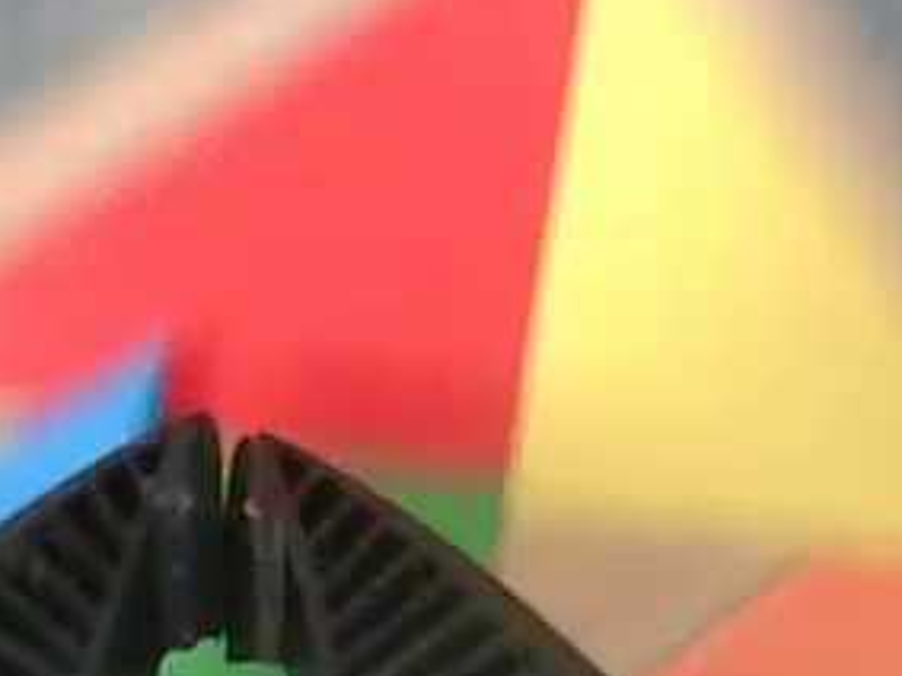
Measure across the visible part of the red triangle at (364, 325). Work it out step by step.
Real span: about 4.7 cm
Edges: (223, 118), (458, 464)
Span in pixels = sqrt((458 - 223)^2 + (464 - 118)^2) = 418 px
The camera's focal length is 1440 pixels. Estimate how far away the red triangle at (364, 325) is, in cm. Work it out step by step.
Distance from the camera = focal length * real span / span in pixels = 1440 * 4.7 / 418 = 16.2 cm
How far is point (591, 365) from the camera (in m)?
0.16
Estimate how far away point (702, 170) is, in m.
0.17
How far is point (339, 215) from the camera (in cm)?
16.1
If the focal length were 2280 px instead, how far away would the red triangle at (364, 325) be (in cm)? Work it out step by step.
Distance from the camera = focal length * real span / span in pixels = 2280 * 4.7 / 418 = 25.6 cm
